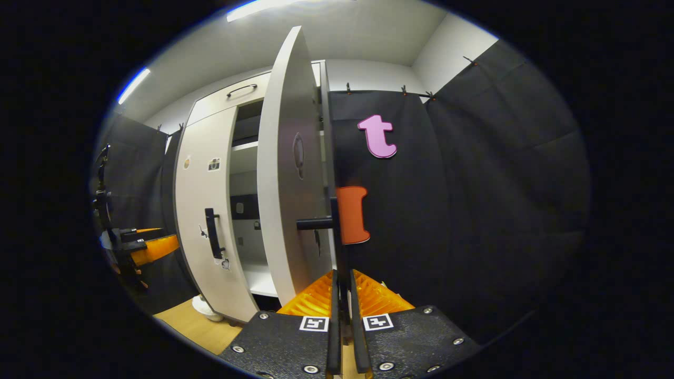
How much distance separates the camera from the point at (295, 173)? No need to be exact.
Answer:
15 cm or so.
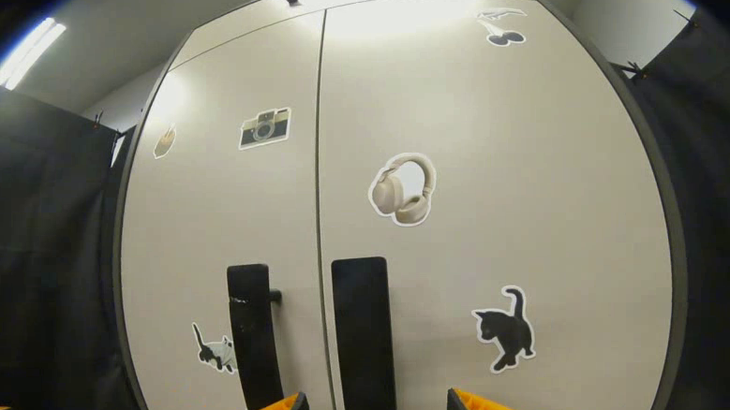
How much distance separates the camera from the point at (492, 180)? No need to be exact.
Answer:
18 cm or so.
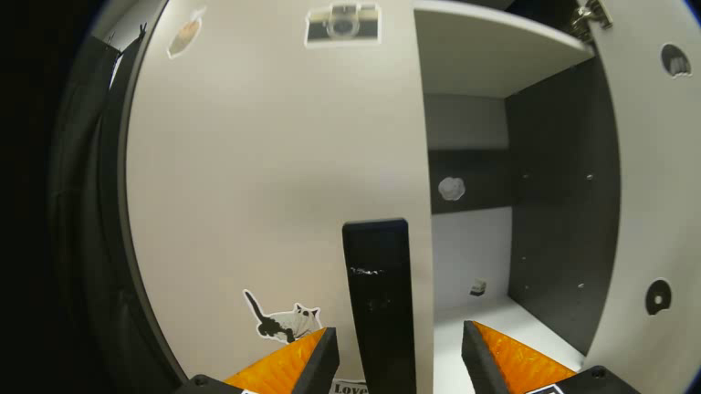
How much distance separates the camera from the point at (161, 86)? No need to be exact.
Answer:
16 cm or so.
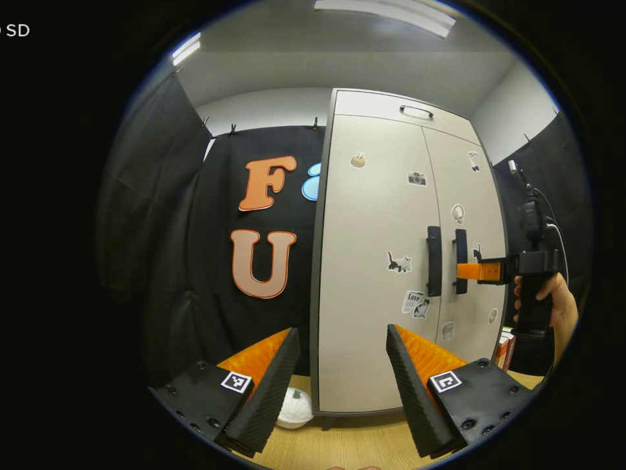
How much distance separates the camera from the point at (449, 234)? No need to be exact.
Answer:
39 cm or so.
